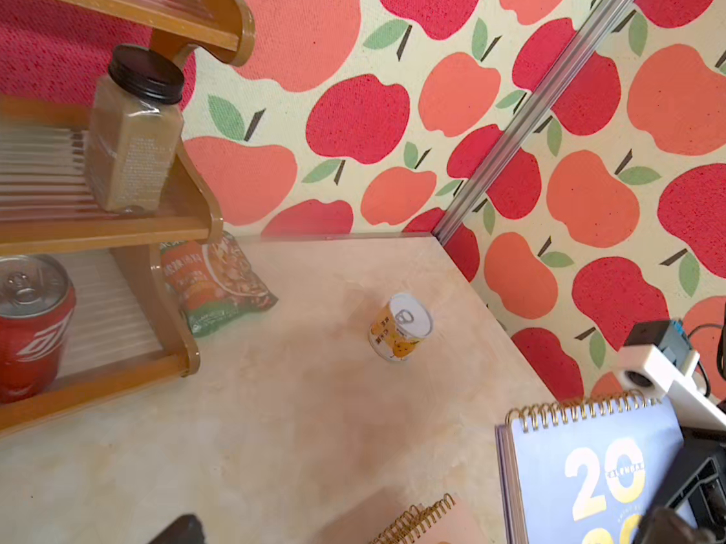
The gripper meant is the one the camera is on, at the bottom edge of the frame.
What's the planar correction from the current tool axis to the raised lilac calendar?
1. right 10 cm, then up 15 cm 2. left 10 cm, then down 15 cm 3. right 10 cm, then down 15 cm 4. left 10 cm, then up 15 cm
3
How much reach is still needed along the approach axis to get level with the raised lilac calendar?
1. 18 cm 2. 10 cm 3. 6 cm
2
